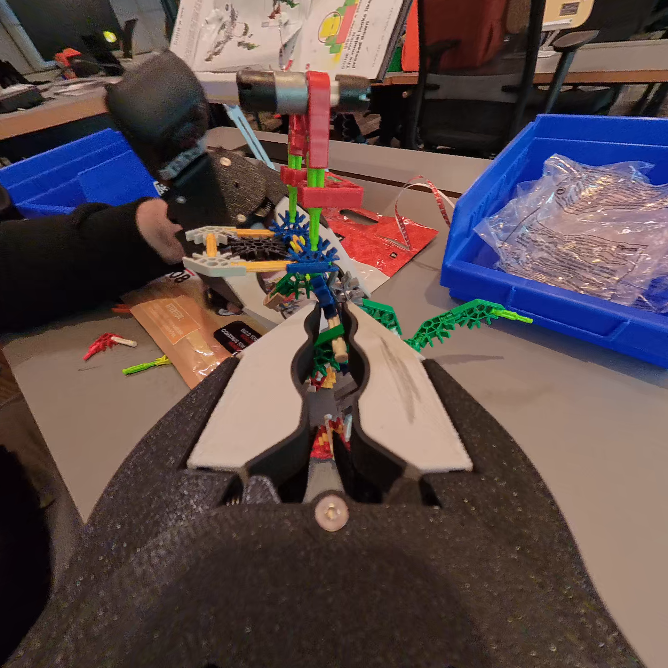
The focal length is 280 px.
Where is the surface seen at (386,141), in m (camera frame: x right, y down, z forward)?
(0.406, -1.493, 2.173)

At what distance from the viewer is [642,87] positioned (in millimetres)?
2892

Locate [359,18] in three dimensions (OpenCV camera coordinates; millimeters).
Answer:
(26, -321, 285)

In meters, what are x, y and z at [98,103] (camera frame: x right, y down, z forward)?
(-0.610, -0.597, 0.726)

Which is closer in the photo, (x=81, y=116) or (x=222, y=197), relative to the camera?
(x=222, y=197)

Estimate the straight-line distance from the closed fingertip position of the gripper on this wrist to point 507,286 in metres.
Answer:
0.176

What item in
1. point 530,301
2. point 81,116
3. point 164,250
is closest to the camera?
point 530,301

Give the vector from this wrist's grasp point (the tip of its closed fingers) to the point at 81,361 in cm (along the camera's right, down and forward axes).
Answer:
(-27.8, 4.5, 15.5)

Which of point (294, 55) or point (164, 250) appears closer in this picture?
point (164, 250)

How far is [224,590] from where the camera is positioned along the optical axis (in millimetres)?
42

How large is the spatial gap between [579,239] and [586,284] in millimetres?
50

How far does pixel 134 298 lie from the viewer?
350mm

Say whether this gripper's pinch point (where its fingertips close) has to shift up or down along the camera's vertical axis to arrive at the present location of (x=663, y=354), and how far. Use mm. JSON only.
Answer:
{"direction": "down", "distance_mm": 30}

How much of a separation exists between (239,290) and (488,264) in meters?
0.287

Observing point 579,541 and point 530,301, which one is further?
point 530,301

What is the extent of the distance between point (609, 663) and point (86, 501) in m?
0.294

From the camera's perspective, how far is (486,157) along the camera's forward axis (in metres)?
1.262

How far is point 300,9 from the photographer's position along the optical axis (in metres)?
0.325

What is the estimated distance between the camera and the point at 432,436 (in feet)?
0.230

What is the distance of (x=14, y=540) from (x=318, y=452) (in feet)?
1.015

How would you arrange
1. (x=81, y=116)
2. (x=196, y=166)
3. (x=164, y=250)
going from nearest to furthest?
(x=196, y=166)
(x=164, y=250)
(x=81, y=116)

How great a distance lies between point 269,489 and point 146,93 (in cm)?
17.1

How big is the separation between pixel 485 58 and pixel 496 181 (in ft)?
3.880

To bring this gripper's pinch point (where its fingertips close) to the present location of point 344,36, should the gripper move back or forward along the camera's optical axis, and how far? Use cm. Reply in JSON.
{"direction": "forward", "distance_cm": 14.3}

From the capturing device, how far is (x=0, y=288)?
297 mm

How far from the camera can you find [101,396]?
0.896 feet

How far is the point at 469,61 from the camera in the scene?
1.075 metres
